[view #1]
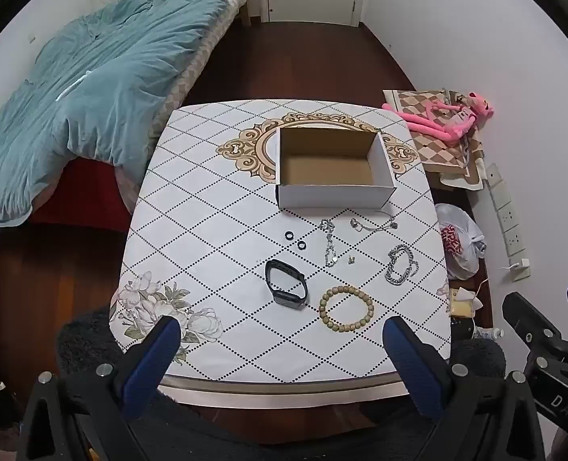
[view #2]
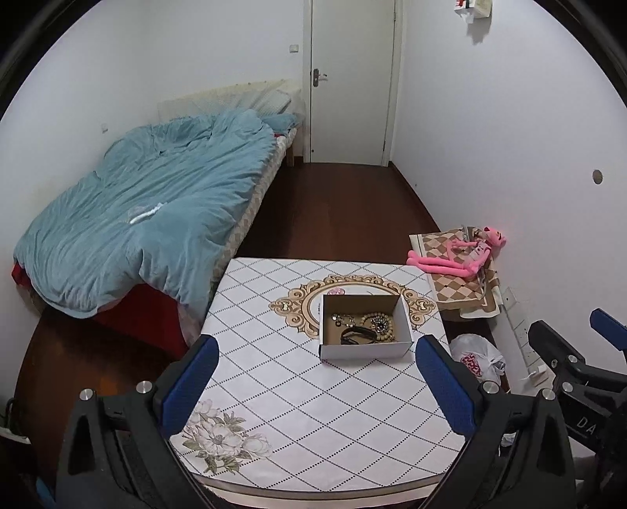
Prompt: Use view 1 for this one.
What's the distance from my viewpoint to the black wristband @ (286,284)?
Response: 36.0 centimeters

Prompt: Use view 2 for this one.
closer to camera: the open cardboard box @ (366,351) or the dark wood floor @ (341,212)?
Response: the open cardboard box

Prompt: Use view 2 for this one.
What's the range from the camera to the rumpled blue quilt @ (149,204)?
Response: 74.8 centimeters

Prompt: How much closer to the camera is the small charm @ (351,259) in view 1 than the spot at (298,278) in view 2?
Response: 26.0 centimeters

